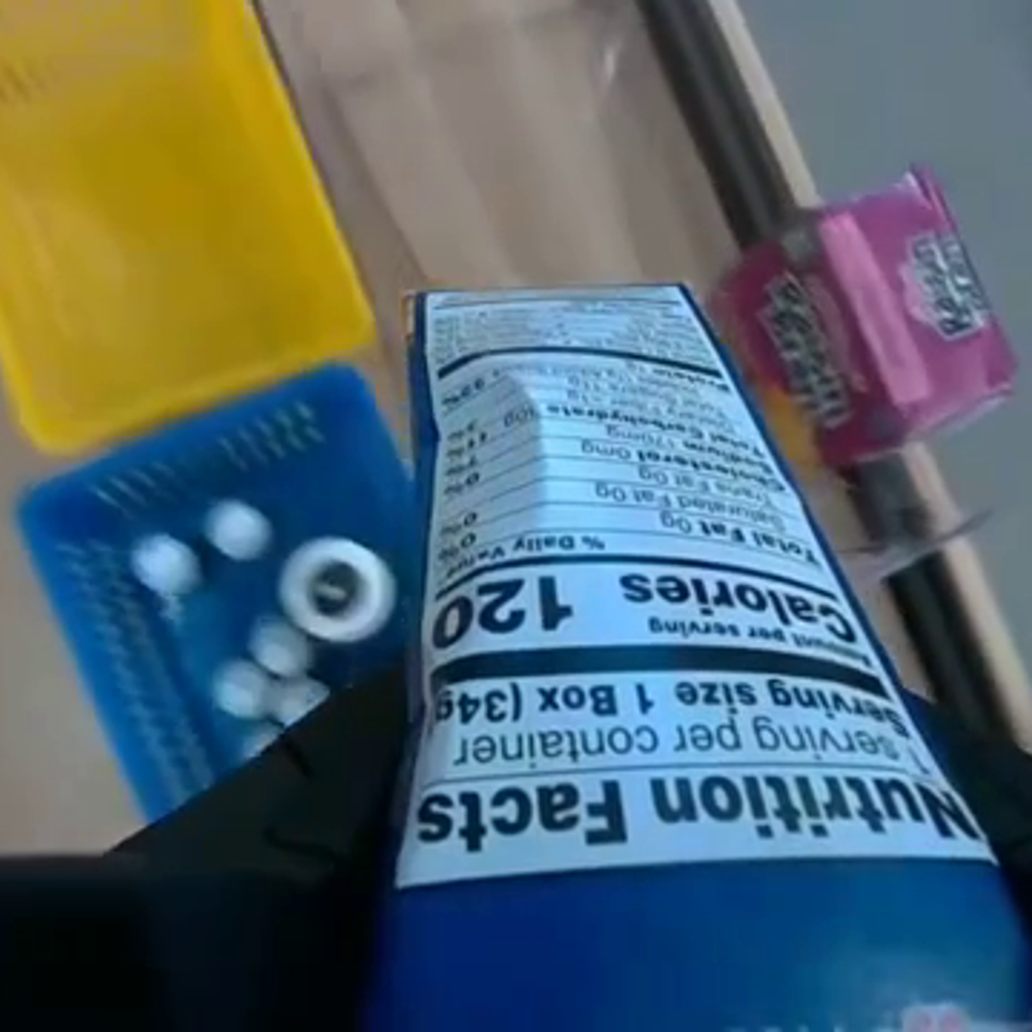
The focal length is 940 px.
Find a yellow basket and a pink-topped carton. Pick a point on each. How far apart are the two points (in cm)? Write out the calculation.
Yellow basket: pixel (98, 116), depth ≈ 34.4 cm
Pink-topped carton: pixel (852, 302), depth ≈ 25.2 cm
Difference across the image ≈ 26.3 cm
Depth difference = 34.4 − 25.2 = 9.2 cm
Distance = √(difference across the image² + depth difference²) = √(26.3² + 9.2²) = 27.9 cm
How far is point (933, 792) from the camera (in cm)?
6.3
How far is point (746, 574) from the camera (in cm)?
7.9
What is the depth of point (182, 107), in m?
0.352
